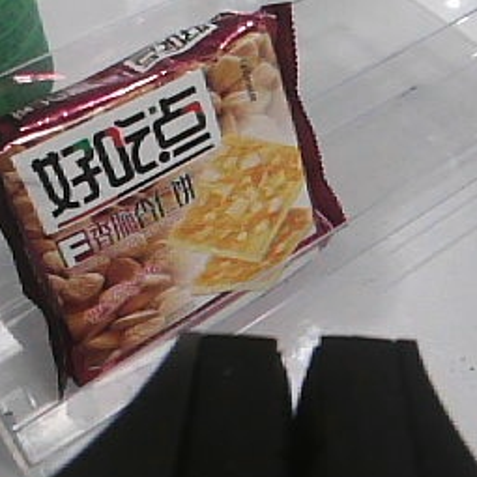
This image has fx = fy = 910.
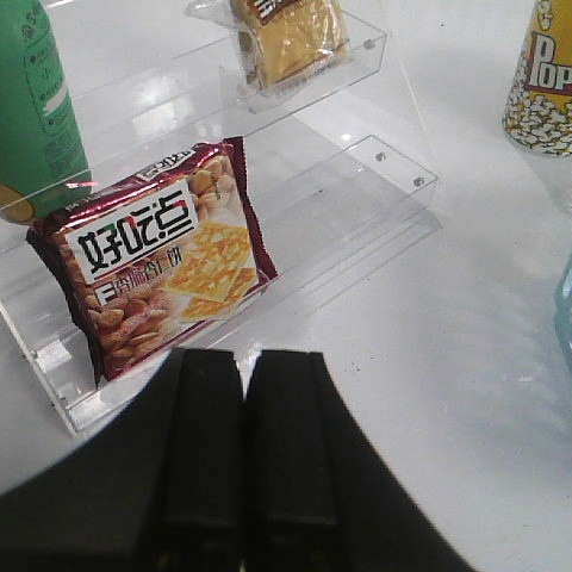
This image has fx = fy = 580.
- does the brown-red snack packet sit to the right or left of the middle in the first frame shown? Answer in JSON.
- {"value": "left"}
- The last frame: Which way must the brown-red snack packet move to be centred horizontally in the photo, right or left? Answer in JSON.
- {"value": "right"}
